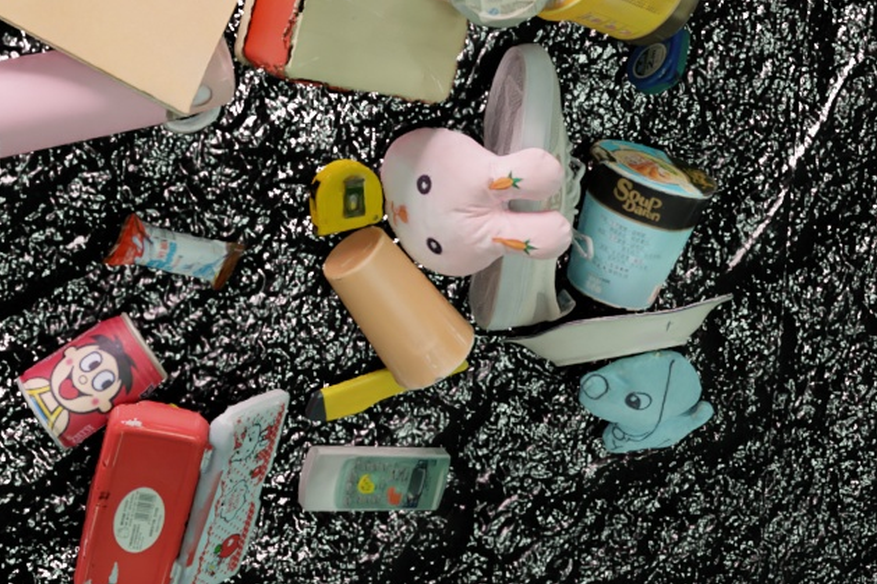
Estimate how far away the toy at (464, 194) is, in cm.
99.1
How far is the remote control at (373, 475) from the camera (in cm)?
111.0
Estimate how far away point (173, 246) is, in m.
0.958
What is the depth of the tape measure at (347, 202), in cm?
101.2
